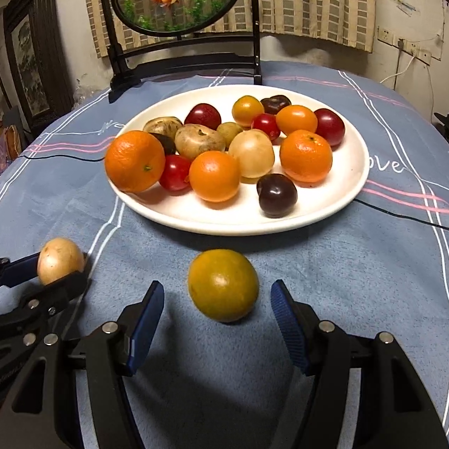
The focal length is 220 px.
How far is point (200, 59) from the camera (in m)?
0.379
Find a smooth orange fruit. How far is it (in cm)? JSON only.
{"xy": [134, 159], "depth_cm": 12.5}
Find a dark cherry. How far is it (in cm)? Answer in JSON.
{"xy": [277, 191], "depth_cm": 13.7}
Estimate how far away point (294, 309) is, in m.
0.087
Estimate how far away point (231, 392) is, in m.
0.093
